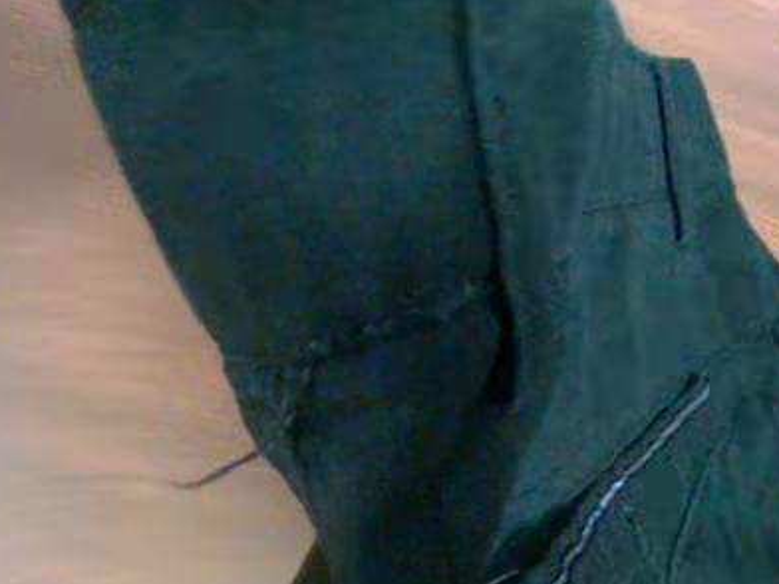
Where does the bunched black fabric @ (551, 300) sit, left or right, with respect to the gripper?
Easy: right.
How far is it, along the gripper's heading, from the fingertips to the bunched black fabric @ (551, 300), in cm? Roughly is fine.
14cm along the approach axis.
